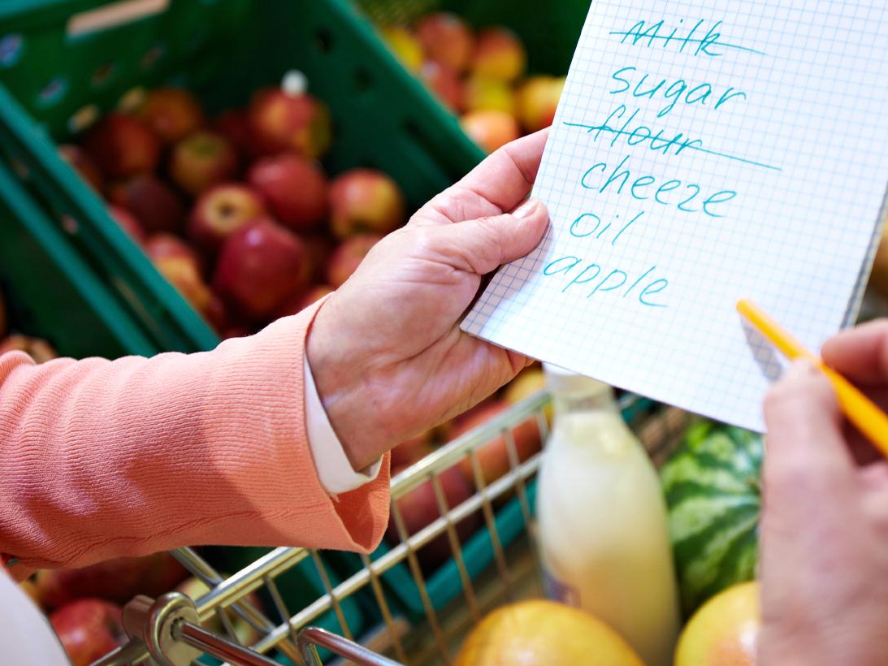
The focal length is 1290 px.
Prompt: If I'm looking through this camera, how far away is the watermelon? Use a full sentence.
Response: The image puts the watermelon at a depth of 32.9 in.

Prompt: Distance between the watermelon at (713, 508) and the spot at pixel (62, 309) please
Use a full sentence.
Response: A straight line from the watermelon at (713, 508) to the spot at pixel (62, 309) would be 18.2 in long.

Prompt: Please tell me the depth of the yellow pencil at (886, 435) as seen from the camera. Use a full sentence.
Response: The yellow pencil at (886, 435) lies at roughly 18.5 in from the camera.

